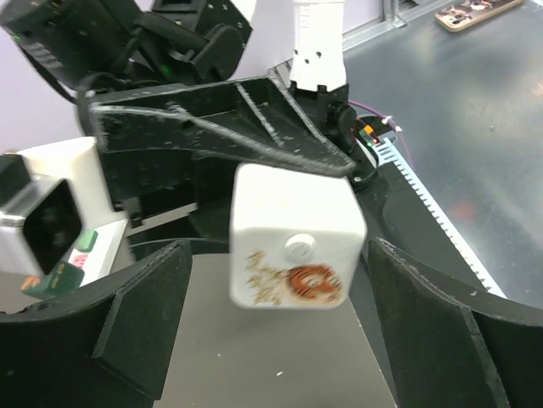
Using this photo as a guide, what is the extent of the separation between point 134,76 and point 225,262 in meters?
0.347

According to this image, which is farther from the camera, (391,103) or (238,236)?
(391,103)

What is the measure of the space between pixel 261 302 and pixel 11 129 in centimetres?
81.1

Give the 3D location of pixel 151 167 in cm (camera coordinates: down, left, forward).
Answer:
(-2.0, 6.9, 18.5)

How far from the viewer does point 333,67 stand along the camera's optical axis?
1.402 ft

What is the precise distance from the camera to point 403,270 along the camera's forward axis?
10.4 centimetres

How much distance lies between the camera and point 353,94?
0.645 metres

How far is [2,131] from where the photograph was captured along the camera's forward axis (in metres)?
0.700

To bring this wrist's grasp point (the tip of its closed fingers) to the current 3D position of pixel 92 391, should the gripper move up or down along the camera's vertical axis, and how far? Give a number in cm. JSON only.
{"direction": "down", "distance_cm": 2.4}

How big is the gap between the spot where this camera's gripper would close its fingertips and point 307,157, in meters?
0.046

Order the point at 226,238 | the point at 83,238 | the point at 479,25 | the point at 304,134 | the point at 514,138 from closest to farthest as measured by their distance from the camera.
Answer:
the point at 304,134
the point at 226,238
the point at 514,138
the point at 83,238
the point at 479,25

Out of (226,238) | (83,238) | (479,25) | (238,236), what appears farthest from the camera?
(479,25)

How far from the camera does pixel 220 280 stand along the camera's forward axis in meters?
0.514

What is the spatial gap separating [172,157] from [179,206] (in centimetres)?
4.4

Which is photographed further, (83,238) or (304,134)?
(83,238)

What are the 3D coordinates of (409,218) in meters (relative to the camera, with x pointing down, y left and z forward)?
(0.021, -0.191, 0.472)

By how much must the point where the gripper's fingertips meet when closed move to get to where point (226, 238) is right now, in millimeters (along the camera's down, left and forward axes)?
(2, 31, 54)

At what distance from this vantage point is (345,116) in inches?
18.35

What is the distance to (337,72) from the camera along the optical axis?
0.435 m

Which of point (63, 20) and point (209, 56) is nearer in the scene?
point (63, 20)

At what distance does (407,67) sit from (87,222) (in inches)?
25.26

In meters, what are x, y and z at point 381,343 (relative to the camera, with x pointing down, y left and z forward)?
(0.171, -0.129, 0.404)

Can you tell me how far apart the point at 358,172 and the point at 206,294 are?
11.98 inches

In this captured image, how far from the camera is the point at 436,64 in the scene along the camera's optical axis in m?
0.623

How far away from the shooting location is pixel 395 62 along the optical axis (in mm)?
659

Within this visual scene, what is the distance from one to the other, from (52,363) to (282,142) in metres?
0.132

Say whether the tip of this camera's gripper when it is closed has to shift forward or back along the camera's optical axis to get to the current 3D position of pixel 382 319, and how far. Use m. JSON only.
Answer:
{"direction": "back", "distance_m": 0.023}
